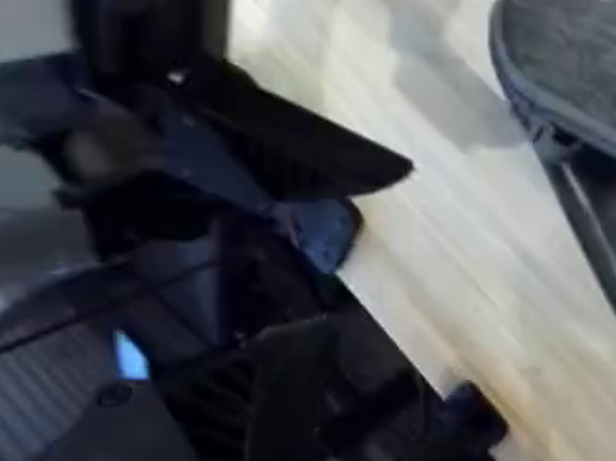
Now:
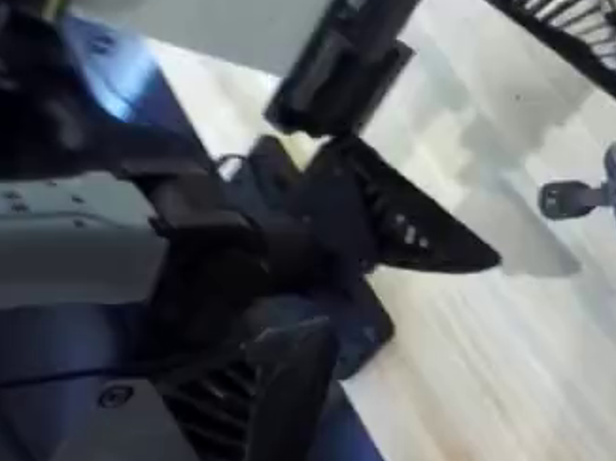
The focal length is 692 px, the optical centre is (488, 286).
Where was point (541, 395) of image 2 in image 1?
[507, 269]
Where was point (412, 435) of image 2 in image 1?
[409, 316]
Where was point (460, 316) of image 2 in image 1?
[415, 197]
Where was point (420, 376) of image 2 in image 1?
[399, 261]
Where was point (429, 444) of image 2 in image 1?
[425, 324]
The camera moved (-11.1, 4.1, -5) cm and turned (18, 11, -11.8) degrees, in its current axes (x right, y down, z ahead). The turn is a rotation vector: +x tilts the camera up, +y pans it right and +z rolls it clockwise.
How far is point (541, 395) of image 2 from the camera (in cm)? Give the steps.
Same point in image 1: (507, 269)
Lens distortion: small
Without the rotation = (507, 269) rotated by (-18, -11, 11.8) degrees = (351, 483)
Disparity in x = 351 - 541 = -190 px
Pixels from centre = 351 - 488 = -137 px
Depth = (focal length * move right - pixels from centre * move ahead) / disparity = (692 * (-11.1) - (-137) * (-5)) / (-190) = (-7681.2 - 685) / (-190) = -8366.2 / (-190) = 44.0 cm
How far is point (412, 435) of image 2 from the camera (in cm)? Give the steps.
Same point in image 1: (409, 316)
Lens distortion: small
Without the rotation = (409, 316) rotated by (-18, -11, 11.8) degrees = (231, 516)
Disparity in x = 231 - 412 = -181 px
Pixels from centre = 231 - 488 = -257 px
Depth = (focal length * move right - pixels from centre * move ahead) / disparity = (692 * (-11.1) - (-257) * (-5)) / (-181) = (-7681.2 - 1285) / (-181) = -8966.2 / (-181) = 49.5 cm
